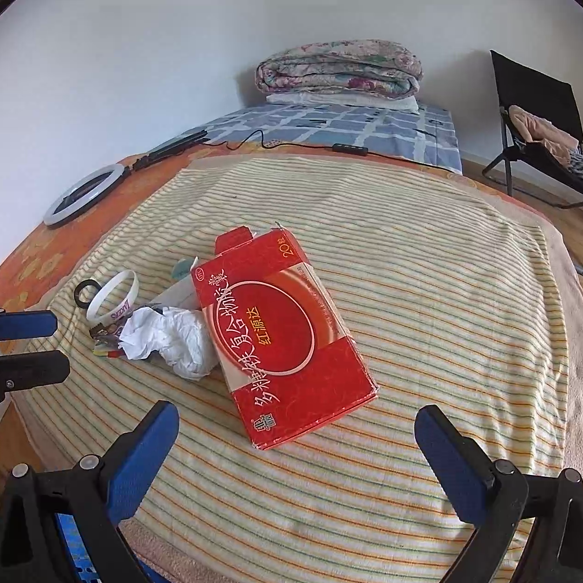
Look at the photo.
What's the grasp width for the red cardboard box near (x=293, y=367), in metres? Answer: 0.077 metres.
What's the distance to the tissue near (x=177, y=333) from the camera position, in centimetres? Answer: 17.9 centimetres.
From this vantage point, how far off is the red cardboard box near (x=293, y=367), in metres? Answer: 0.159 metres.
